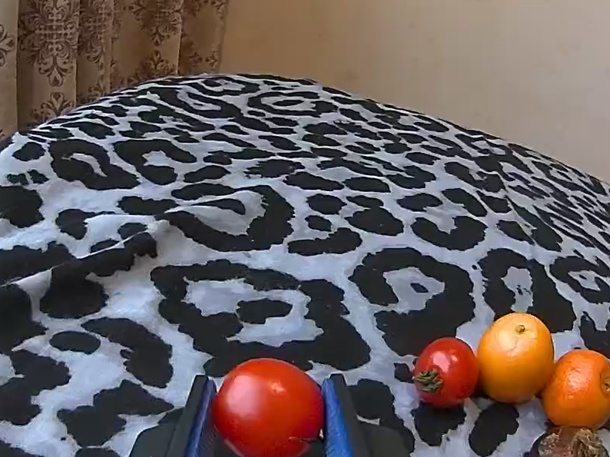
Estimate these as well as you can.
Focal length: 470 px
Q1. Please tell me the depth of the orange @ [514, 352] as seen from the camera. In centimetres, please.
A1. The depth is 17.6 cm.

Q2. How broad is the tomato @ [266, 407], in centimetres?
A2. I'd estimate 2.7 cm.

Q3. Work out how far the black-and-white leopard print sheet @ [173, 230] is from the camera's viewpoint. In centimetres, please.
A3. Roughly 23.1 cm from the viewpoint.

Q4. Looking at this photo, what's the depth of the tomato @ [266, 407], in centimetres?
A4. Approximately 11.0 cm.

